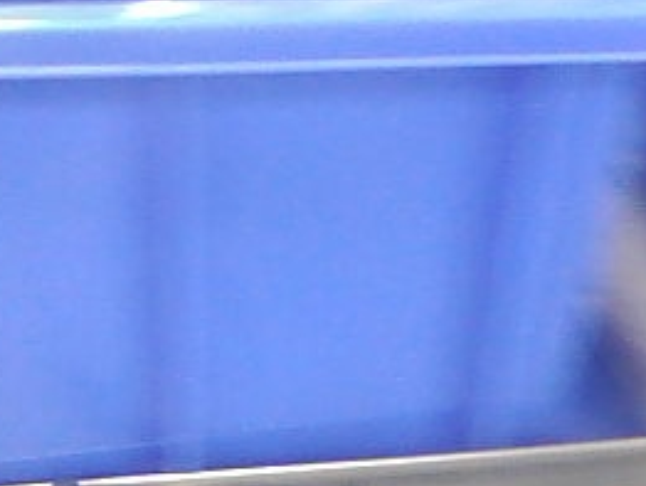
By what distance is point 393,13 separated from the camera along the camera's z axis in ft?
0.990

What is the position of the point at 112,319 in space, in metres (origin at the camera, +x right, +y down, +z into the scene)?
(-0.060, 0.022, 0.340)

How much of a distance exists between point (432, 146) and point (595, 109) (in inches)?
1.68

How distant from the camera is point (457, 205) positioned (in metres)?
0.348

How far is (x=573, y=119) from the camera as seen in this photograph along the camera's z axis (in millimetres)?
334

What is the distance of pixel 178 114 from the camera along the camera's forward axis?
312 mm

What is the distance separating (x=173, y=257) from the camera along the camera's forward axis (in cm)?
33.4

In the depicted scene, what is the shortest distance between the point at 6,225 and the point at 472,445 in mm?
164

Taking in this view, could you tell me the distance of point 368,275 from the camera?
35.4 cm

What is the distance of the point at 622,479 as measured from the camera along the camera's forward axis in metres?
0.394

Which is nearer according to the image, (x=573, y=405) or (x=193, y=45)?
(x=193, y=45)

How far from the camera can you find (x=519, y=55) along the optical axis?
0.317 meters

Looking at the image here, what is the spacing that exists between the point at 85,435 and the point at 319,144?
11.7 cm

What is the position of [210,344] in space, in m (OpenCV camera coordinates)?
(-0.032, 0.029, 0.351)

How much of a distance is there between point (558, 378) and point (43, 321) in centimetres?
16.2

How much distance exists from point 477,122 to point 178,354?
10.6 cm

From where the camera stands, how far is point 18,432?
357 millimetres

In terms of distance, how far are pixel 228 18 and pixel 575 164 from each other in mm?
108

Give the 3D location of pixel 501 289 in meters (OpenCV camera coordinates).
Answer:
(0.052, 0.014, 0.366)
